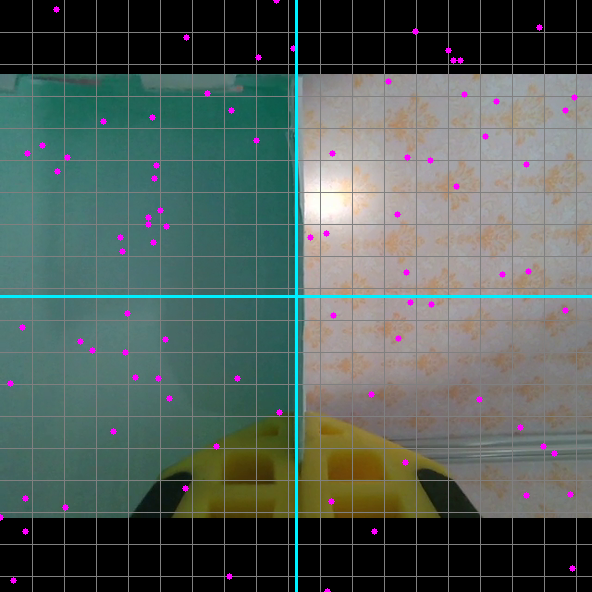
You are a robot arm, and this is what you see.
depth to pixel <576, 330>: 55 cm
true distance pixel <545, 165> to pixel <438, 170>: 12 cm
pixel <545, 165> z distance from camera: 42 cm
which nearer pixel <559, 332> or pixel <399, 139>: pixel <399, 139>
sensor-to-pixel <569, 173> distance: 43 cm
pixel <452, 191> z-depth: 44 cm
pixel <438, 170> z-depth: 43 cm
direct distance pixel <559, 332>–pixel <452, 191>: 30 cm
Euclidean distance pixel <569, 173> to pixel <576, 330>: 26 cm
